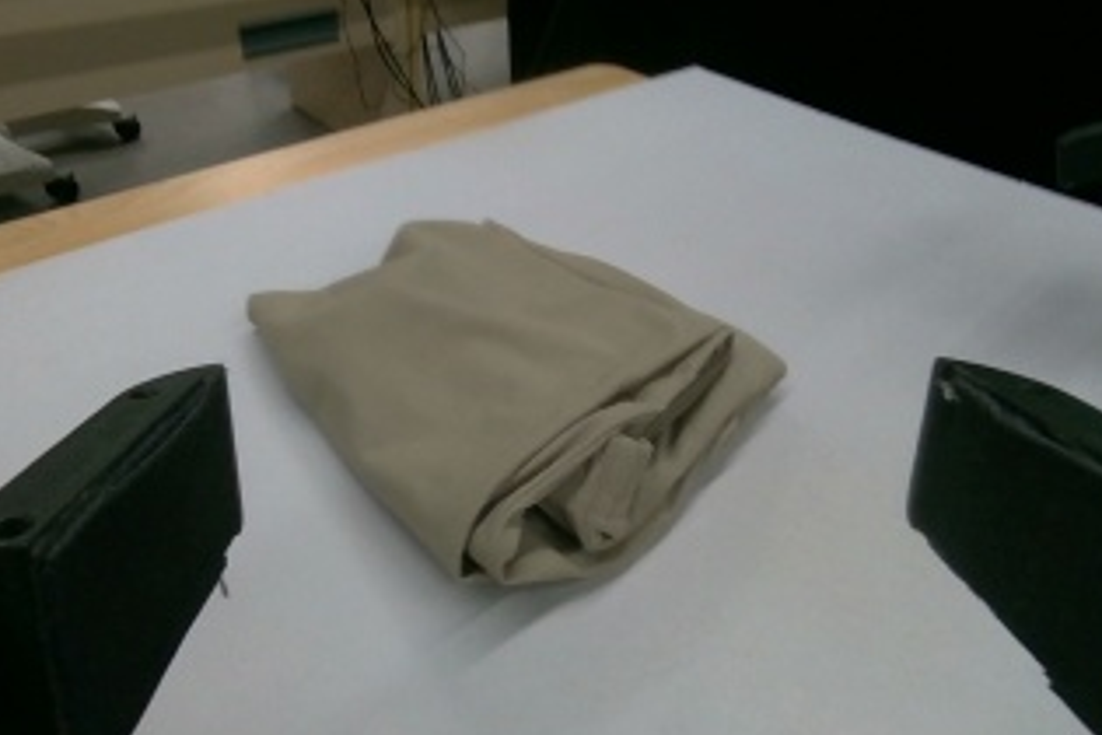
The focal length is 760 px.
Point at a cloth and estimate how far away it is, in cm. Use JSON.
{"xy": [519, 390], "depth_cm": 27.5}
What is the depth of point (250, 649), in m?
0.227
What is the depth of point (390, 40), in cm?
168.7
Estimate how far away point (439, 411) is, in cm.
27.0
